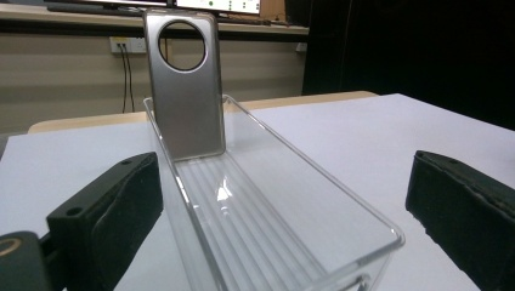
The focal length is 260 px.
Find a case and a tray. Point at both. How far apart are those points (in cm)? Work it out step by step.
Case: at (185, 103), depth ≈ 30.0 cm
Tray: at (364, 233), depth ≈ 16.1 cm
Offset across the image ≈ 18.0 cm
Depth offset = 30.0 - 16.1 = 13.9 cm
Total distance = √(offset across the image² + depth offset²) = √(18.0² + 13.9²) = 22.7 cm
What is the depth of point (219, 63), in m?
0.305
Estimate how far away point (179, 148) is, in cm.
31.1
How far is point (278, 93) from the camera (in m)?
2.051
